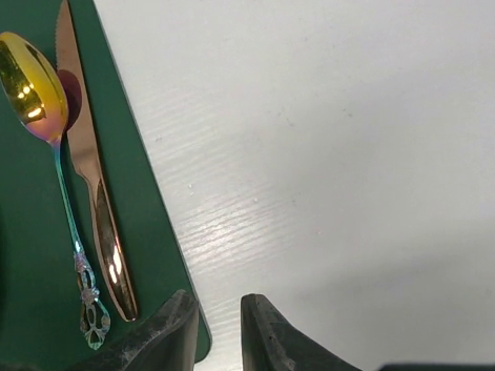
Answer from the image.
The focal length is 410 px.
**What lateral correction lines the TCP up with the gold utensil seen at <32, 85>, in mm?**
Left 115 mm.

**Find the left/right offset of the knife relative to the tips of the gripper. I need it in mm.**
Left 89 mm.

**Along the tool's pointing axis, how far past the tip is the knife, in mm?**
About 141 mm.

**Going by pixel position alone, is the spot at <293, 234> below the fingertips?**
No.

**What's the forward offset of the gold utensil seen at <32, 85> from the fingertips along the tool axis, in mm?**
About 153 mm.

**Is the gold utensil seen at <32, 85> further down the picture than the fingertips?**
No.

